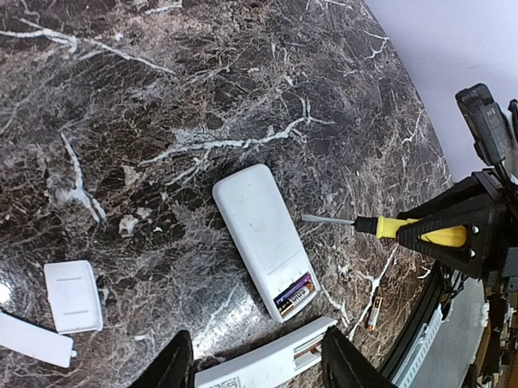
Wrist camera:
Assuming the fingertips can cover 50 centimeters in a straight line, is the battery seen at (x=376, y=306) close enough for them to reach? yep
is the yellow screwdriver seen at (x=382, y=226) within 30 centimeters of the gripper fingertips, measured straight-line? yep
